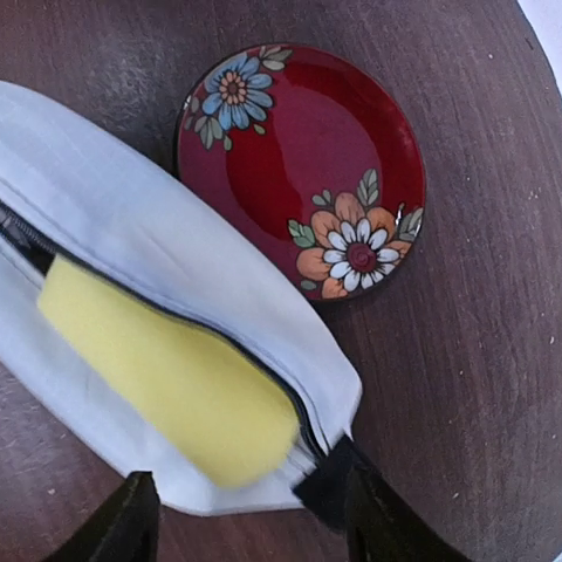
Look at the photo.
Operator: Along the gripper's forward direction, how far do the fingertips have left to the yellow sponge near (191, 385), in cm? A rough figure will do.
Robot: 2
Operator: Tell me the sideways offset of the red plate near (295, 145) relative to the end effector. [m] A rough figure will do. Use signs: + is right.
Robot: 0.03
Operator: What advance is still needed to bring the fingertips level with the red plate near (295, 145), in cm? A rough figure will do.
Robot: 17
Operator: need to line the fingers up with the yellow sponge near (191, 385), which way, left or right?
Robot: left
